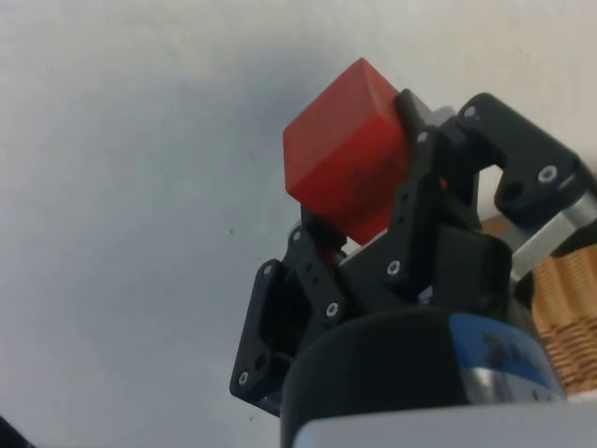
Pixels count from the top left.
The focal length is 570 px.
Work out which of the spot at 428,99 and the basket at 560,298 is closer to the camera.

That's the spot at 428,99.

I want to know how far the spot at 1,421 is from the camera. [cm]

Maybe 56.7cm.

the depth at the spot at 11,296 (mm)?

I'd estimate 456mm.

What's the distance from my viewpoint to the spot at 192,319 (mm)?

Roughly 482mm from the viewpoint.

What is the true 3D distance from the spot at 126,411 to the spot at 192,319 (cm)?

Best guess: 15.2cm.

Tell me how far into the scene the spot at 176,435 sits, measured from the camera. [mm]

Maybe 594mm.

